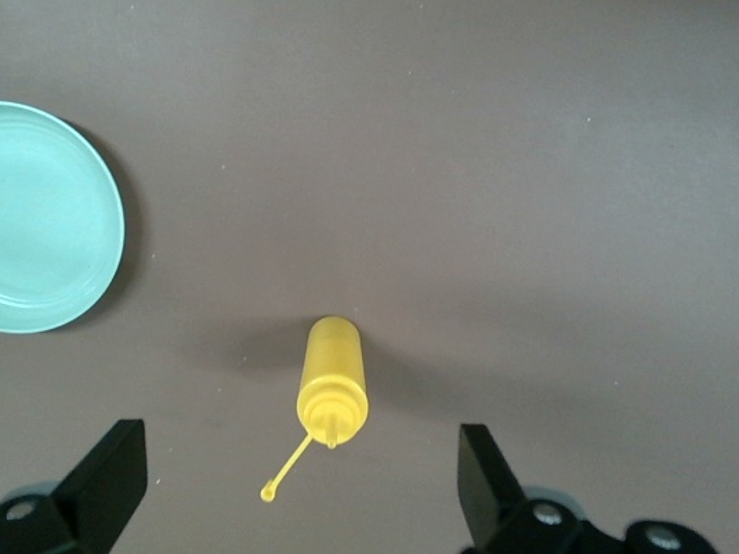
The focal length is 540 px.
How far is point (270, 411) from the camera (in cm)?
50.7
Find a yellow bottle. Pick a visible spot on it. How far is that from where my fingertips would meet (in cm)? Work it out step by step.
Where the fingertips would meet: pixel (306, 434), depth ≈ 16.4 cm
Yellow bottle: pixel (334, 390), depth ≈ 35.4 cm
Ahead = object depth - fingertip depth = 35.4 - 16.4 = 19.0 cm
Right of the fingertips ≈ 0.6 cm
Down from the fingertips ≈ 4.0 cm
Total distance = √(ahead² + right² + down²) = √(19.0² + 0.6² + 4.0²) = 19.4 cm
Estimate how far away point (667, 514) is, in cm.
52.4
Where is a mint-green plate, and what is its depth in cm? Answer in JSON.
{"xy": [8, 217], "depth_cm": 47.1}
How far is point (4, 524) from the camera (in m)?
0.10
